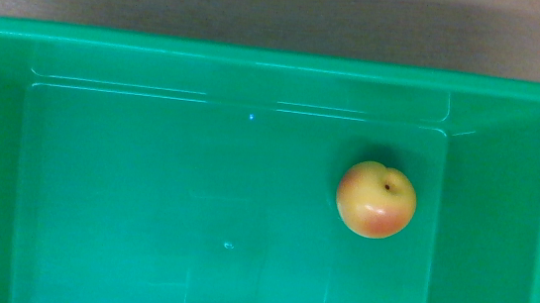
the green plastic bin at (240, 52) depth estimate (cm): 37
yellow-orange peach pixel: (376, 199)
